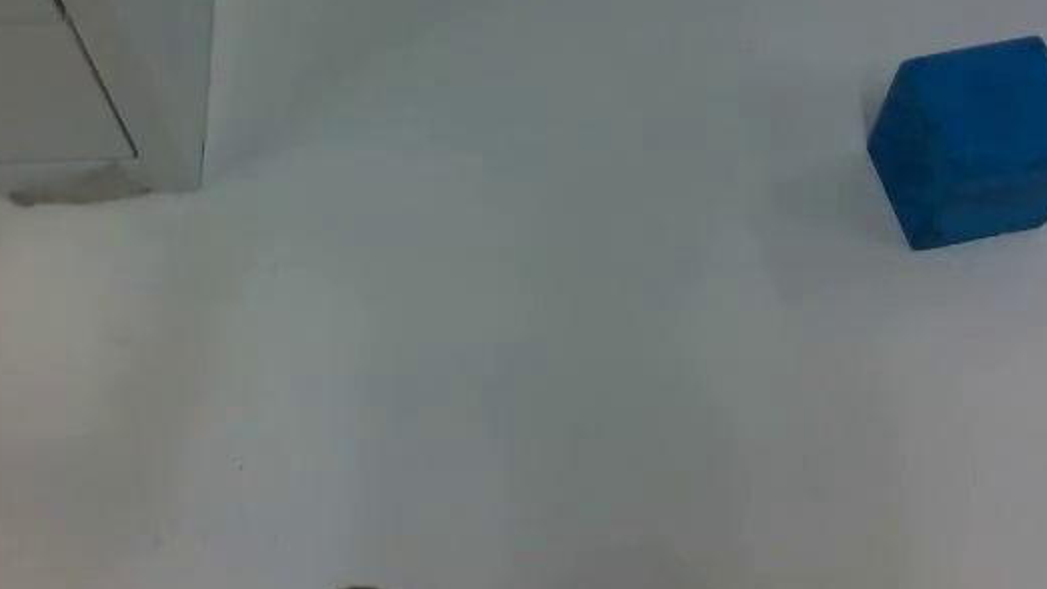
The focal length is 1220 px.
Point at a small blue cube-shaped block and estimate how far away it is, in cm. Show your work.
Pixel: (975, 143)
Edge pixels: (961, 48), (998, 235)
Size in pixels = √((998 - 961)² + (235 - 48)²) = 191 px
Real size ≈ 6.8 cm
Depth = focal length × real size / size in pixels = 1220 × 6.8 / 191 = 43.4 cm
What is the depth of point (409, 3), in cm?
50.6
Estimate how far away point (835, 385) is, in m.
0.42
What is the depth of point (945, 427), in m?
0.41
